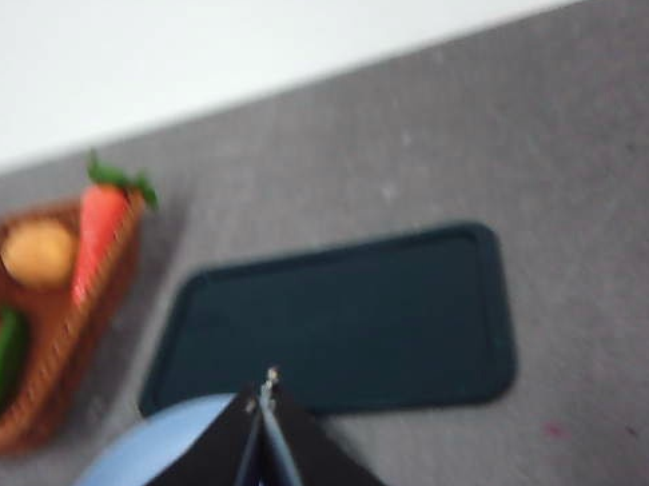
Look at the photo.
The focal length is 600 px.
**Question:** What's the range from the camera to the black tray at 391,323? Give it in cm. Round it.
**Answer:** 43 cm, roughly.

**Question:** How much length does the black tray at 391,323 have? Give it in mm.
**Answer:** Looks like 264 mm.

